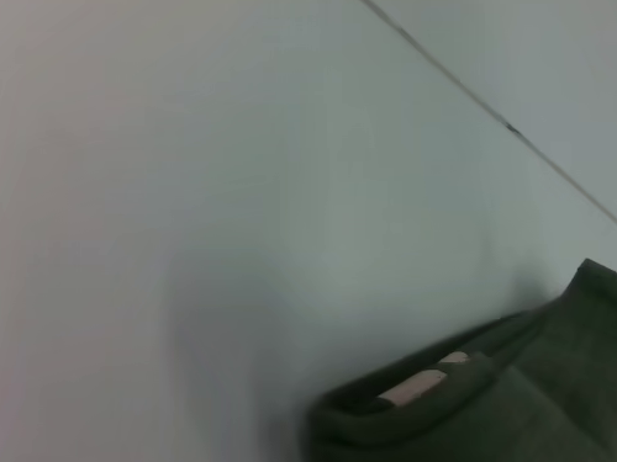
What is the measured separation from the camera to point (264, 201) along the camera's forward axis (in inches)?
8.65

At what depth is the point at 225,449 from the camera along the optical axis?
0.174 meters

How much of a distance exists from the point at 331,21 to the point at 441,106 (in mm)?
81

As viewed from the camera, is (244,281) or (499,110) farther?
(499,110)

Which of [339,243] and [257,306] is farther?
[339,243]

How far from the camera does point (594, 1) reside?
0.782 meters

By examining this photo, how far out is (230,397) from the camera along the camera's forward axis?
18.1cm

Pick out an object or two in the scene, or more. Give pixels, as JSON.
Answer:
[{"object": "pale tag", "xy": [415, 388]}, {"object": "shirt", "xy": [538, 418]}]

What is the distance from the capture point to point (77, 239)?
164 millimetres

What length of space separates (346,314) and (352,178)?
0.056 m

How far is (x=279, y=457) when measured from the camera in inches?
7.34

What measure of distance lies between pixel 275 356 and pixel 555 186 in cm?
29.8

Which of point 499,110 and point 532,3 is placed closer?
point 499,110

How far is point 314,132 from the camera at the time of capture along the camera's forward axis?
0.255 metres

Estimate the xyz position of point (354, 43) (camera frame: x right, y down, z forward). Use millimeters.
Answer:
(19, -76, 305)

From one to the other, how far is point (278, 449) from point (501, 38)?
35.2cm

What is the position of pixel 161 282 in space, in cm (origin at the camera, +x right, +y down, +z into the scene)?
(-3.4, 1.2, 17.7)

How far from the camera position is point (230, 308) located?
192 millimetres
